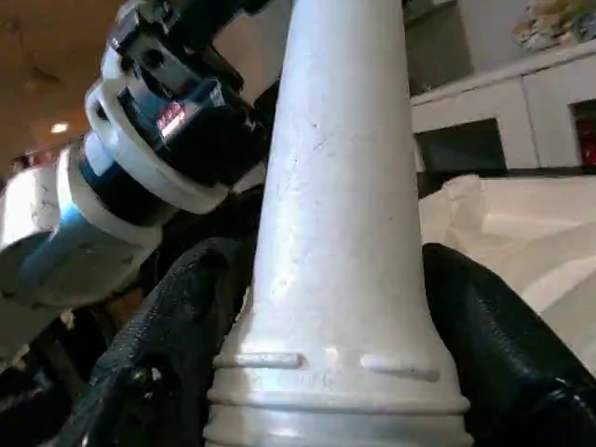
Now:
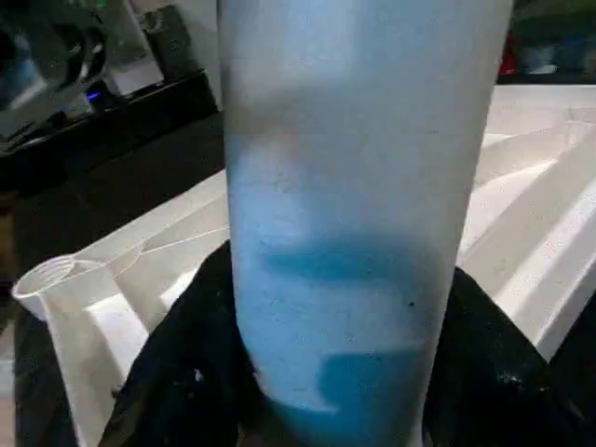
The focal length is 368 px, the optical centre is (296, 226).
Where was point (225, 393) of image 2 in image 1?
on the gripper
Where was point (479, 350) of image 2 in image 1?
on the gripper
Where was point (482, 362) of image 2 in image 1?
on the gripper
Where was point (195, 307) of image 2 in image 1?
on the gripper
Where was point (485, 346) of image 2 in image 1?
on the gripper
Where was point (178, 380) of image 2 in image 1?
on the gripper
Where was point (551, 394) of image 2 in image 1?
on the gripper
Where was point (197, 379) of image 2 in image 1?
on the gripper
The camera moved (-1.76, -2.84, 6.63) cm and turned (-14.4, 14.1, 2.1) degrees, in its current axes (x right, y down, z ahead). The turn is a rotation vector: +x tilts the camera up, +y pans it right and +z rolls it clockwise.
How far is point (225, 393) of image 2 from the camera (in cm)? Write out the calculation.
In image 1: it moves with the camera, so can't triangulate
Depth ≈ 6.7 cm
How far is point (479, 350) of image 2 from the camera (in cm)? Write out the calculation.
In image 1: it moves with the camera, so can't triangulate
Depth ≈ 6.5 cm
